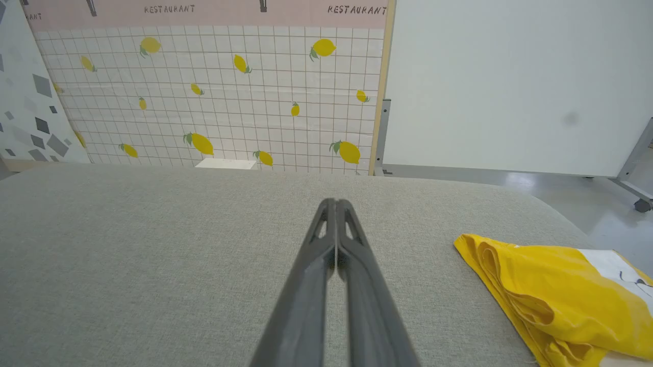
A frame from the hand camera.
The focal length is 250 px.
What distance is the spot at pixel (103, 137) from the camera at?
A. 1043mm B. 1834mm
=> A
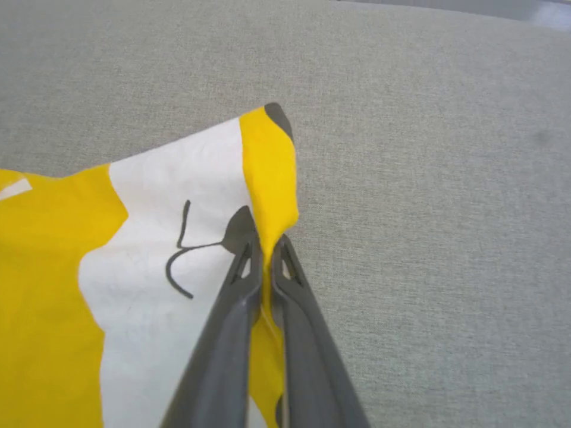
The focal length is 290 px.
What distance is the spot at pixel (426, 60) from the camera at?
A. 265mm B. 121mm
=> A
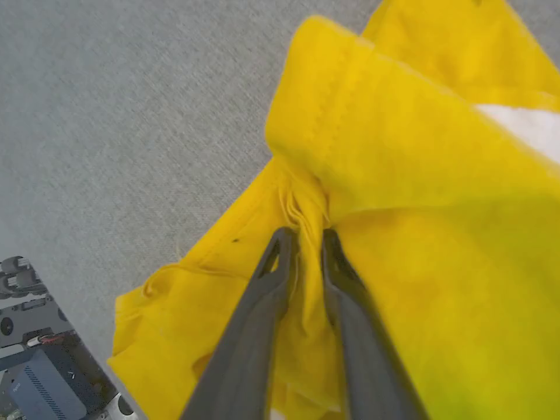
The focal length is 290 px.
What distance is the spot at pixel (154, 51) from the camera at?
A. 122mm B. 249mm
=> A
